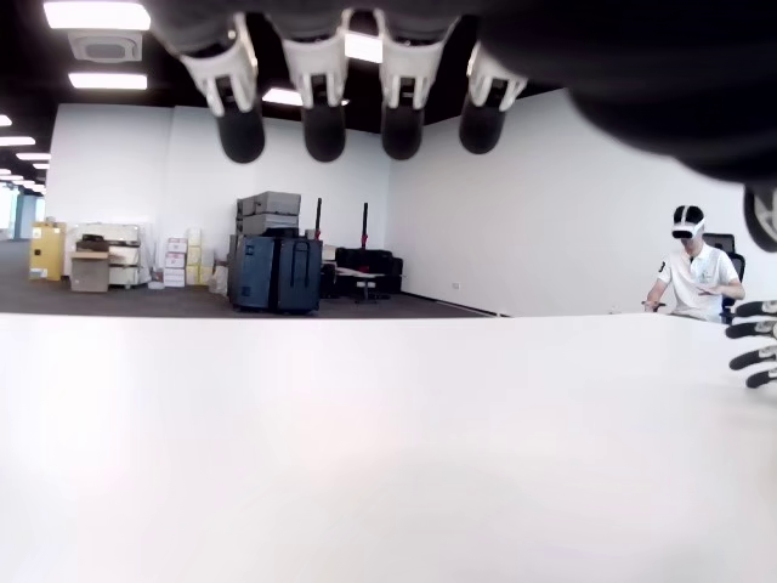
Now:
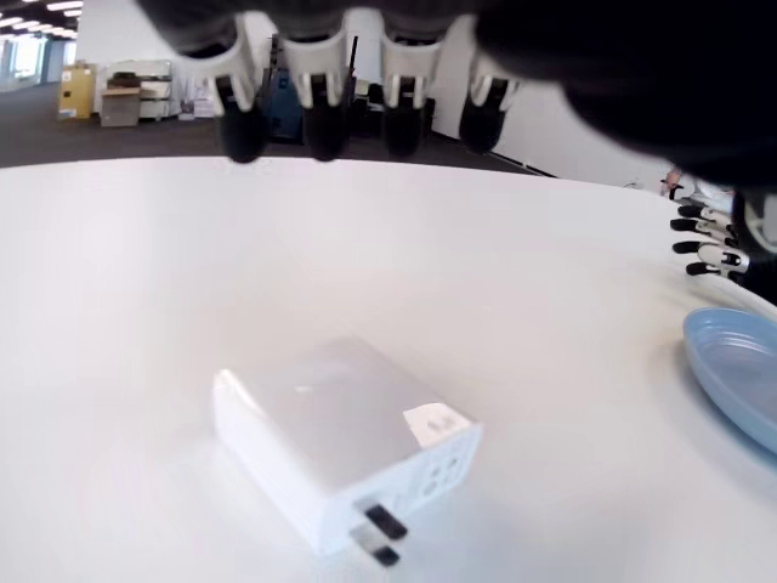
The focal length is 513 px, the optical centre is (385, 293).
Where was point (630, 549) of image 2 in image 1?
out of view
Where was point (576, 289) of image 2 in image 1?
[661, 447]
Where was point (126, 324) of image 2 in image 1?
out of view
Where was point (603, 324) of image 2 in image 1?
[718, 486]
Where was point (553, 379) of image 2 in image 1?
out of view
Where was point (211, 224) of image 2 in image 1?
[142, 406]
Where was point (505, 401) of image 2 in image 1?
out of view
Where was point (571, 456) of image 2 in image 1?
out of view
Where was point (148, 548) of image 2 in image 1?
out of view
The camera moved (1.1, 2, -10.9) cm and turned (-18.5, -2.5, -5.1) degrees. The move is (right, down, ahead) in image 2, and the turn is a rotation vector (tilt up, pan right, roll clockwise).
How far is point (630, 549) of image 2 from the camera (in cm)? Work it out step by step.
In image 1: out of view, so can't triangulate
Depth by eye ≈ 13.0 cm
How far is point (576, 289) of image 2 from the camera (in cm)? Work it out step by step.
In image 1: (661, 447)
Lens distortion: too large to triangulate
Depth by eye ≈ 32.7 cm
